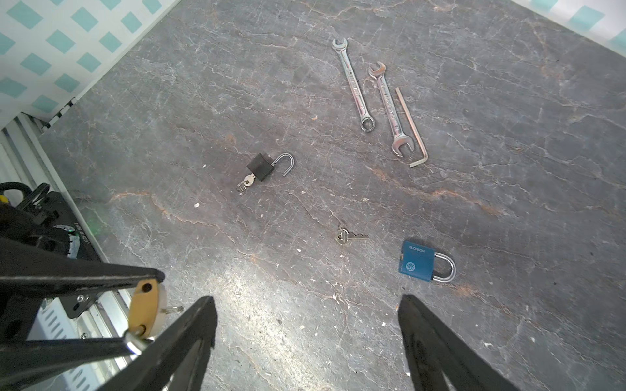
With x increasing rightward, is the step dx from the image centre to the blue padlock at (417, 260) positive?

yes

Measured horizontally, which side edge of the photo is a shorter distance from the blue padlock at (417, 260): left or right?

right

If the hex key at (413, 125) were shoved sideways into the black padlock at (261, 166), which side of the hex key at (413, 125) would take the hit, left or right, as the camera sees it?

left

To push the ringed key at (245, 184) toward the loose key at (349, 236), should I put my hand on the right or left side of the ringed key at (245, 184), as seen from the camera?

left

If this image is rotated 90 degrees counterclockwise, would the ringed key at (245, 184) end up above or below the gripper?

below

To group a napkin with the hex key at (413, 125), which side of the photo, left or right, should it be placed on?

right

